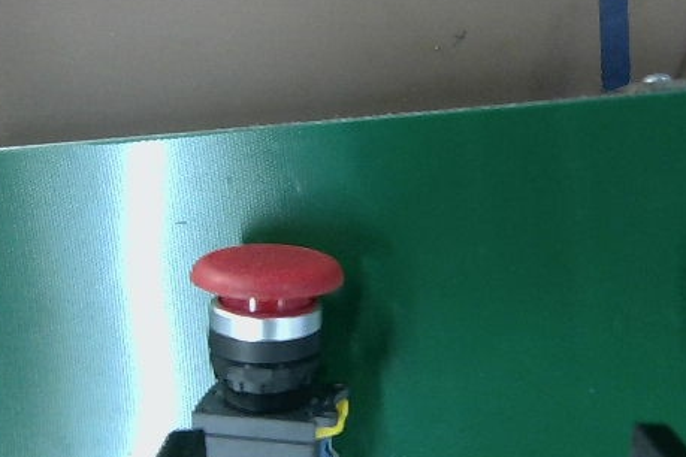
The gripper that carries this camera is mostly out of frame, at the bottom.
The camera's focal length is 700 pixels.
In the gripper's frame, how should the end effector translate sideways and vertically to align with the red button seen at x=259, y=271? It's 3.9 centimetres to the left and 3.5 centimetres up.
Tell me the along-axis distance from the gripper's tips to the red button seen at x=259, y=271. Estimated 2.4 centimetres.
